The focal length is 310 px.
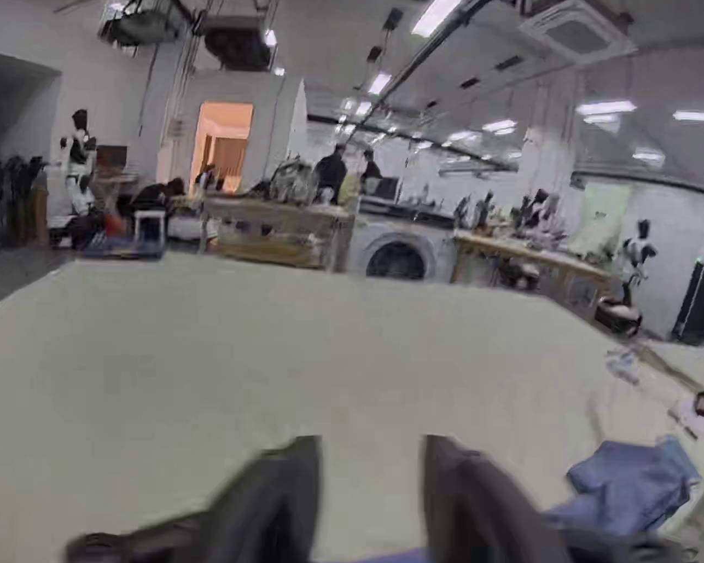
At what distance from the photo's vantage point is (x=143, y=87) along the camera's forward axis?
14.467 ft

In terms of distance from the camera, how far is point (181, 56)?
14.714 ft

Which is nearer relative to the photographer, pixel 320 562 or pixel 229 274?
pixel 320 562

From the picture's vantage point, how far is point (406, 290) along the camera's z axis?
1.138m

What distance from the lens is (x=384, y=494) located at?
0.315 meters

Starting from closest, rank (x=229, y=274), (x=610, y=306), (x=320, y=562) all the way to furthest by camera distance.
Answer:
(x=320, y=562) < (x=229, y=274) < (x=610, y=306)

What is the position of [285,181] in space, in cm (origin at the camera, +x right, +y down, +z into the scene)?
(-39.6, -59.1, 176.6)

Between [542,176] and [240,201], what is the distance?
22.236 ft

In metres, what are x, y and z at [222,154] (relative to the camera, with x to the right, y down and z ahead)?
(-2.715, -2.689, 5.866)

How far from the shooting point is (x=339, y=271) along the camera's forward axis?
183.1cm

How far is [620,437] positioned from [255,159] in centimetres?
672.9

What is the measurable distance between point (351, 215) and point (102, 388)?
149.5 centimetres

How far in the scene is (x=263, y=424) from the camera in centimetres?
39.0

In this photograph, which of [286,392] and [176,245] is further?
[176,245]

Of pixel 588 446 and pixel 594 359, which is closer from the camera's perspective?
pixel 588 446

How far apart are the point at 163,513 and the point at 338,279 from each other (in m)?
0.941

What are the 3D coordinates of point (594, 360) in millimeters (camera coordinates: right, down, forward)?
(765, 240, 765)

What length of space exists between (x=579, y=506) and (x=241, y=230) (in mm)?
2313

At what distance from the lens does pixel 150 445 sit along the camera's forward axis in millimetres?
298

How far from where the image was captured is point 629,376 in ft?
2.126

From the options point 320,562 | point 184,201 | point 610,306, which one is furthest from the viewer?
point 610,306

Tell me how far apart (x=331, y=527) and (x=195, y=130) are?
23.107 ft

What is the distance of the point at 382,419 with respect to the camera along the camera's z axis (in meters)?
0.449
